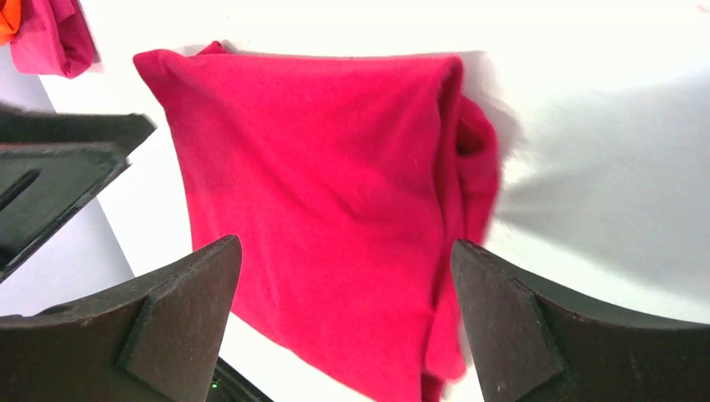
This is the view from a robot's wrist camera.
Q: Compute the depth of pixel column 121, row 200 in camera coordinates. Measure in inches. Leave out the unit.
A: 19.1
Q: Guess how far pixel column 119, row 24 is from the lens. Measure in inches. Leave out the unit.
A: 11.2
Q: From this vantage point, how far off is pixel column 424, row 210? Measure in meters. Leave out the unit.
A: 0.166
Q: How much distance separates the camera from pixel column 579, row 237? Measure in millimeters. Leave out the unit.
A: 136
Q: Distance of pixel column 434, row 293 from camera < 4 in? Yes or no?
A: no
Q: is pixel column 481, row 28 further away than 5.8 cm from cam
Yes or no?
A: yes
